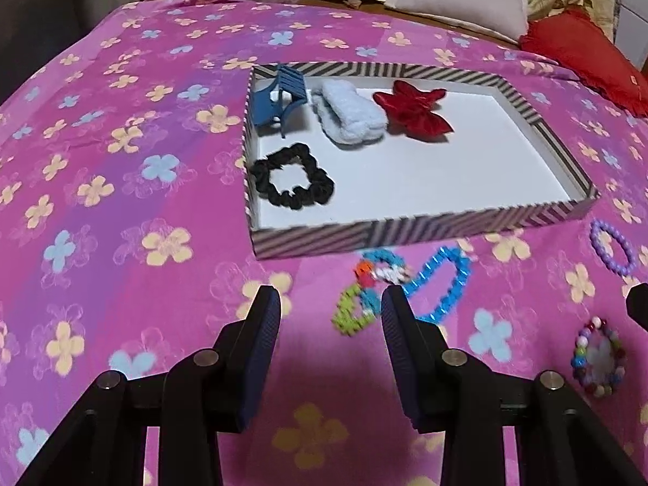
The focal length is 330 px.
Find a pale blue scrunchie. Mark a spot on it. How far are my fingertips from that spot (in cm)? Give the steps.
Where the fingertips would meet: at (331, 295), depth ≈ 13.1 cm
Pale blue scrunchie: at (347, 115), depth ≈ 28.4 cm
Ahead = object depth − fingertip depth = 28.4 − 13.1 = 15.3 cm
Right of the fingertips ≈ 1.4 cm
Down from the fingertips ≈ -11.6 cm
Total distance = √(ahead² + right² + down²) = √(15.3² + 1.4² + (-11.6)²) = 19.3 cm
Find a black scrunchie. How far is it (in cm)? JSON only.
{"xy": [290, 183], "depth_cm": 27.6}
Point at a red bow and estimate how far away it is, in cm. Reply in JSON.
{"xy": [414, 111], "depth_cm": 31.8}
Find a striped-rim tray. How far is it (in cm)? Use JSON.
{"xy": [418, 224], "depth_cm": 22.3}
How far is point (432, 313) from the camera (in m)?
0.210
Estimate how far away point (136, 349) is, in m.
0.178
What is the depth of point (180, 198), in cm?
26.1
